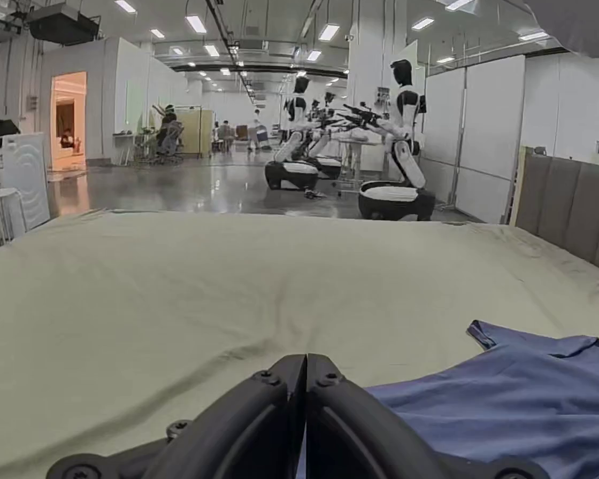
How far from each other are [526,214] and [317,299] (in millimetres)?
1135

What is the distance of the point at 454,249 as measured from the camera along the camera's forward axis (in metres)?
0.856

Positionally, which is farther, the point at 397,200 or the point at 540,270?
the point at 397,200

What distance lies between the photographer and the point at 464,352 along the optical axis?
1.348 ft

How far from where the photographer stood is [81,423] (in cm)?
23.7

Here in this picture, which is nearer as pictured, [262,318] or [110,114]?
[262,318]

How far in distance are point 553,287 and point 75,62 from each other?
342.76 inches

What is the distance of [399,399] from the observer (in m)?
0.320

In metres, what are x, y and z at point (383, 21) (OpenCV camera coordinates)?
(1.761, -4.562, 5.136)

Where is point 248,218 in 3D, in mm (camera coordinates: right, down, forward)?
(-177, -71, 1051)

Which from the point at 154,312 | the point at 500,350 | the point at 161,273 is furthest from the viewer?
the point at 161,273

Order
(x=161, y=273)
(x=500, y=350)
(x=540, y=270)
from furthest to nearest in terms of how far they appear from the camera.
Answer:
(x=540, y=270) > (x=161, y=273) > (x=500, y=350)

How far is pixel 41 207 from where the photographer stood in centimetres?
208.7

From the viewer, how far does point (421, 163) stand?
4211 millimetres

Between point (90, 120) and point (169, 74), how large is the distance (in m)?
2.818

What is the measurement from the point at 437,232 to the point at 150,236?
3.152 feet

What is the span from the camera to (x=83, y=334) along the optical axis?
0.380m

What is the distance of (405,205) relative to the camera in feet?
8.471

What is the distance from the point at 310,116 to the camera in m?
3.831

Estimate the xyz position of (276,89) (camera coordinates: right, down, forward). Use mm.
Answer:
(-658, -4251, 7927)

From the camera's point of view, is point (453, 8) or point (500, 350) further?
point (453, 8)

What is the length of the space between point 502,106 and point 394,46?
13.164ft

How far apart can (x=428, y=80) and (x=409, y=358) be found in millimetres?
4545
